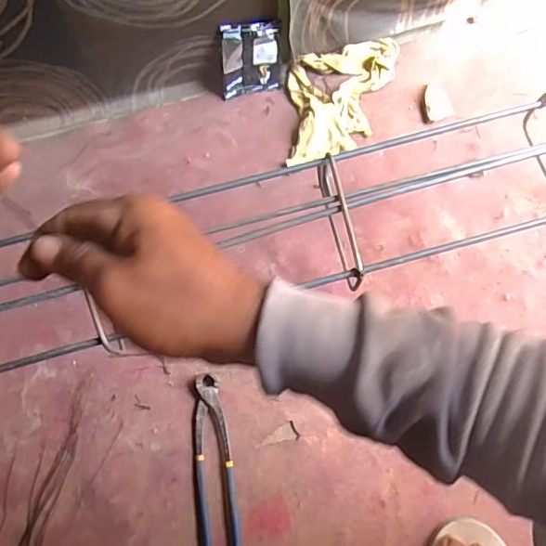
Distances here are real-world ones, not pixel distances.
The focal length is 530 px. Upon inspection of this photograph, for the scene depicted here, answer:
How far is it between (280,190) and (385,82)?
242mm

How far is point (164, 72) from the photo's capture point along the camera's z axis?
79.9cm

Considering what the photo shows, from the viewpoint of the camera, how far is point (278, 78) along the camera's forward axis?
81.8 cm

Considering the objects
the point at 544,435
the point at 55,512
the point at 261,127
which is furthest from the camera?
the point at 261,127

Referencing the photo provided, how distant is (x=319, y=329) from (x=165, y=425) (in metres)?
0.49

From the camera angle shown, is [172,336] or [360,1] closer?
[172,336]

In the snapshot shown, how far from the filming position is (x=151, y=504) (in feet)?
2.16

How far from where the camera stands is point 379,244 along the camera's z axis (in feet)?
2.44

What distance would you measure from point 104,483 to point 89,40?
1.915 ft

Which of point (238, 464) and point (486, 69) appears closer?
point (238, 464)

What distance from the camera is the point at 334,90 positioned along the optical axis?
804mm

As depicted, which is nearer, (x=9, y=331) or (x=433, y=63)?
(x=9, y=331)

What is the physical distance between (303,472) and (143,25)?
0.62 meters

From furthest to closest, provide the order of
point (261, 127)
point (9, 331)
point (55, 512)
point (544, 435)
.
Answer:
point (261, 127)
point (9, 331)
point (55, 512)
point (544, 435)

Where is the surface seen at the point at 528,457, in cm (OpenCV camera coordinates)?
(12.4, 8.9, 25.5)

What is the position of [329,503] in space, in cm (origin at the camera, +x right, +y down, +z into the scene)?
(7.0, 28.9, 65.8)

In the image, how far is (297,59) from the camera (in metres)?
0.81

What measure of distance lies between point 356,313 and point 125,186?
0.59 metres

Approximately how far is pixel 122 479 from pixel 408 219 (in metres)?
0.52

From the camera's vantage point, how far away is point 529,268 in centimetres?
74.2

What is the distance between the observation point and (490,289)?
2.420ft

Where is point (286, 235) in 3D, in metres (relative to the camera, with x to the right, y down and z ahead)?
(0.019, -0.054, 0.756)

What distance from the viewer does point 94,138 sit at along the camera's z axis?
0.81m
